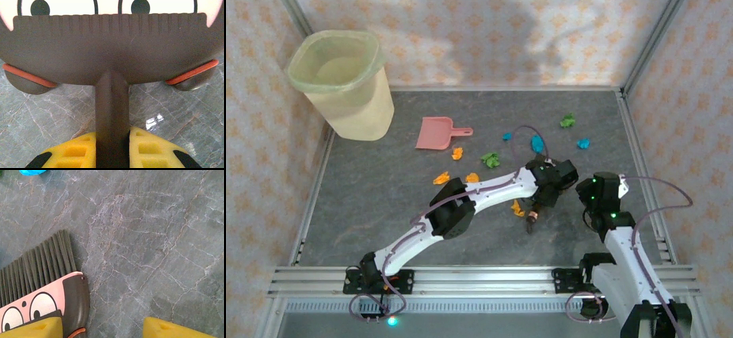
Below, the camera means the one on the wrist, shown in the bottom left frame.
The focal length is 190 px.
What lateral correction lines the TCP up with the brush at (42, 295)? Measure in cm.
Left 6.3 cm.
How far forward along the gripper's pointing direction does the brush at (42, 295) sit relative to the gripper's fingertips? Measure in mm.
~91 mm.
